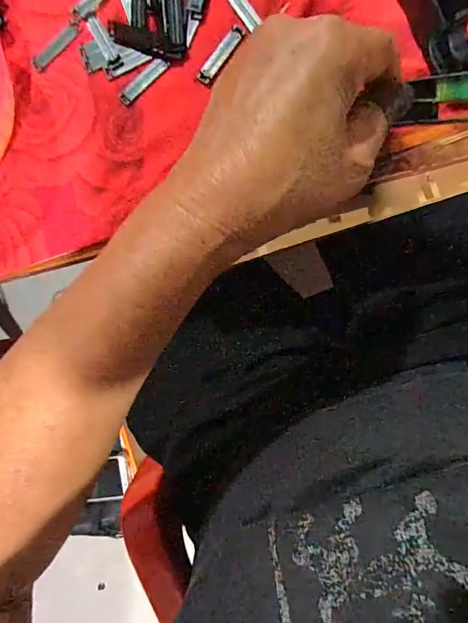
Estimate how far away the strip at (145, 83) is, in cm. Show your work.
Edge pixels: (121, 102), (164, 60)
True size ≈ 4.3 cm
Apparent size = √((164 − 121)² + (102 − 60)²) = 60 px
Focal length ≈ 420 px
Depth = focal length × true size ÷ apparent size = 420 × 4.3 ÷ 60 = 30.1 cm
